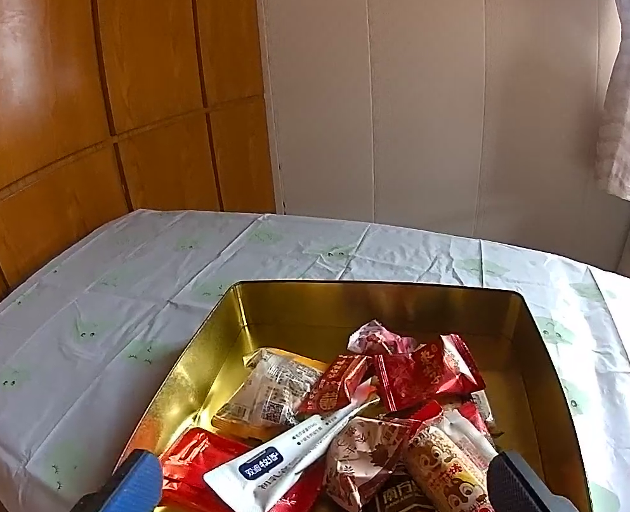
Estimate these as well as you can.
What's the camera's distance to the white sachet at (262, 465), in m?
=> Somewhere near 0.206 meters.
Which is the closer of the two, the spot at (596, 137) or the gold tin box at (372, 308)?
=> The gold tin box at (372, 308), by the look of it.
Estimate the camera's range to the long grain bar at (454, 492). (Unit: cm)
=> That's 16.1 centimeters.
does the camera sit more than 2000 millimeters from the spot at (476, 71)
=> No
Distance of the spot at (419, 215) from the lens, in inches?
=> Roughly 57.7 inches.
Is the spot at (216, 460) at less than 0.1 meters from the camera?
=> No
